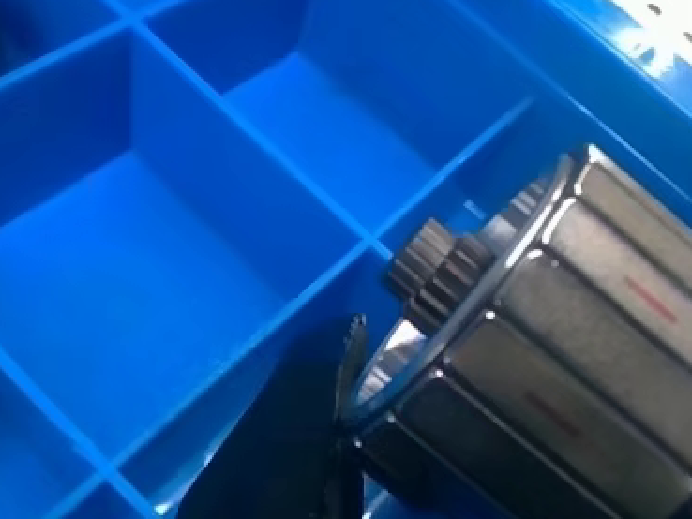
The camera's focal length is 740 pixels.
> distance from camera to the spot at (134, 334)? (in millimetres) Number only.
137
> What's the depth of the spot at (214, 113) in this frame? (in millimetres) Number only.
130
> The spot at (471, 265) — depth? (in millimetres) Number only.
75
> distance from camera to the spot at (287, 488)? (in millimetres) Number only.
69
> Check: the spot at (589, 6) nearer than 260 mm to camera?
Yes
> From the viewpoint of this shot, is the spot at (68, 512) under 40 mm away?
No
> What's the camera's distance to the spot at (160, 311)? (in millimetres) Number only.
140
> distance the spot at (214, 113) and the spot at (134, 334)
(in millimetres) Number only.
43
